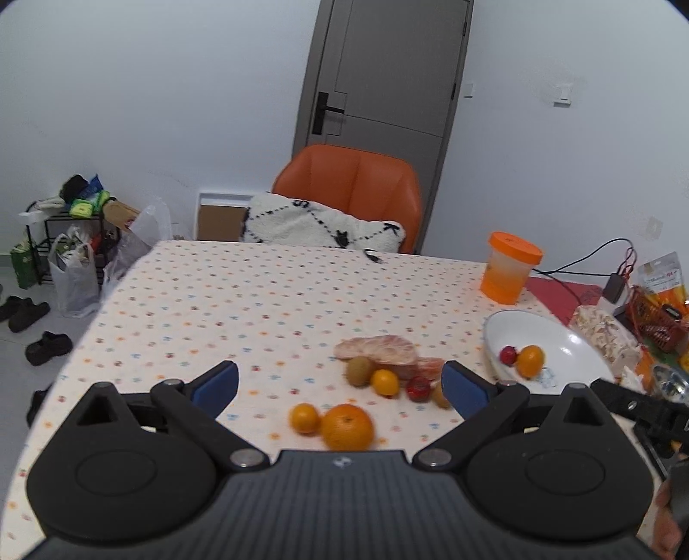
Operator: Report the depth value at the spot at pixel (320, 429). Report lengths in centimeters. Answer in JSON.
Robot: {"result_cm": 24.4}
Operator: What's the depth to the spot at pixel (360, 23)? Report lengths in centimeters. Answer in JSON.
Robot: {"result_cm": 127.9}
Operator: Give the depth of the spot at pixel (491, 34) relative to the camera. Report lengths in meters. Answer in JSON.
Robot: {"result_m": 1.183}
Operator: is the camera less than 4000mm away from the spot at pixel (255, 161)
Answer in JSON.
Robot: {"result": true}
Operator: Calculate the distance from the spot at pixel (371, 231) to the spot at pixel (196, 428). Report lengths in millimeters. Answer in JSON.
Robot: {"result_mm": 882}
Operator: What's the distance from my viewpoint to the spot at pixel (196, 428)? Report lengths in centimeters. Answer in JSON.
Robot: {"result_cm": 6.8}
